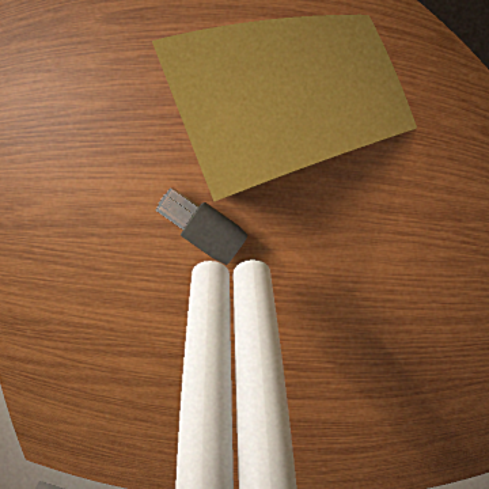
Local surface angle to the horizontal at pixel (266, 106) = 22 degrees
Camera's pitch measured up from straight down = 11 degrees
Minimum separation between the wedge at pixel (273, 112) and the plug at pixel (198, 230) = 0.6 cm
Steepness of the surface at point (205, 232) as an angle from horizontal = 0 degrees
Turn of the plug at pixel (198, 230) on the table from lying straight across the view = 36 degrees
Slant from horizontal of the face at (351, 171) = 0 degrees
